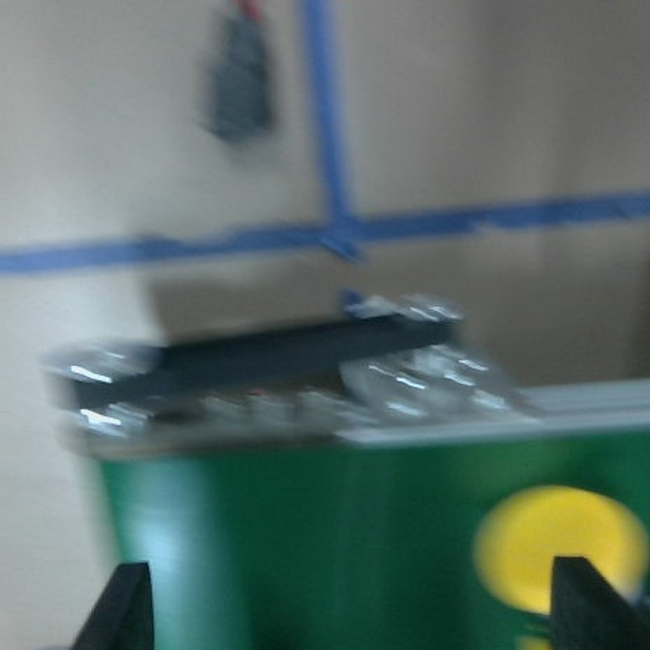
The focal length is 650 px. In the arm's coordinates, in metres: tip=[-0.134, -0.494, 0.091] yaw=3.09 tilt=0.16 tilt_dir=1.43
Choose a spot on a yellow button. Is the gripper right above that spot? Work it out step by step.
Yellow button: pixel (546, 521)
Going straight down, the gripper lands at: (340, 510)
Error right in the image: about 0.060 m
Error up in the image: about -0.004 m
Image right, in the arm's axes = (cos(yaw), sin(yaw)) = (cos(3.09), sin(3.09)) = (-0.999, 0.052)
Image up, in the arm's axes = (-sin(yaw), cos(yaw)) = (-0.052, -0.999)
Move = error right * image right + error up * image up = 0.060 * (-0.999, 0.052) + (-0.004) * (-0.052, -0.999) = (-0.060, 0.007) m
Target = tip + move = (-0.134, -0.494) + (-0.060, 0.007) = (-0.194, -0.487) m
Distance to move = sqrt((-0.060)^2 + 0.007^2) = 0.060 m
Lined up (within 0.02 m)? 0.060 >= 0.02, so no
